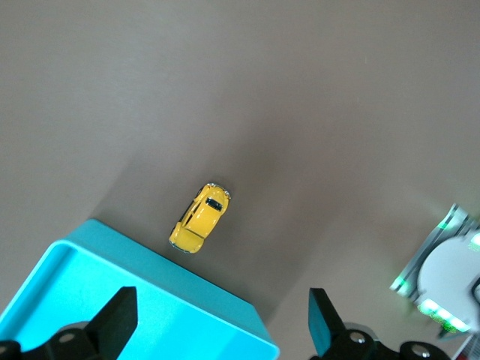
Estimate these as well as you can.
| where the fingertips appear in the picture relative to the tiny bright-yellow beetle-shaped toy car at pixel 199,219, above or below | Below. |
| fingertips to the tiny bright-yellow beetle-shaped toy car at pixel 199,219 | 219 millimeters. |
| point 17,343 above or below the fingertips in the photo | Below. |
